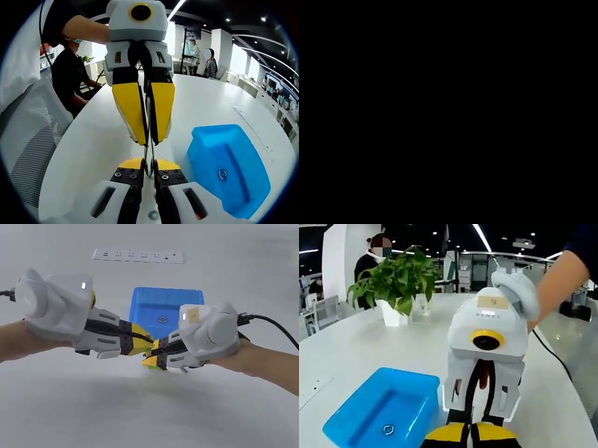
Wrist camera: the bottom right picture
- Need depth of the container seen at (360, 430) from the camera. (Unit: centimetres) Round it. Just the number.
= 19
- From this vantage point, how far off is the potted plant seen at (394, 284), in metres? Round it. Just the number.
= 0.55
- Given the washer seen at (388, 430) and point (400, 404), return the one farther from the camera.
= point (400, 404)
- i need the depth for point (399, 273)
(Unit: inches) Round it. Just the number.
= 21
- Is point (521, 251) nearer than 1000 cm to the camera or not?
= yes
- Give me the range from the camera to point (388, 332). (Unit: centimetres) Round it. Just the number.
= 61
